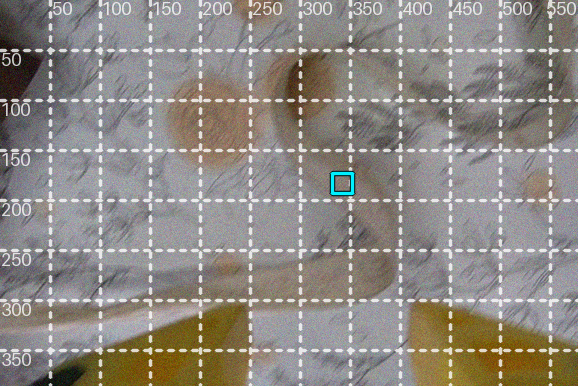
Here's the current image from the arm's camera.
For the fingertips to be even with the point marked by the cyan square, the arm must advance 0.07m.
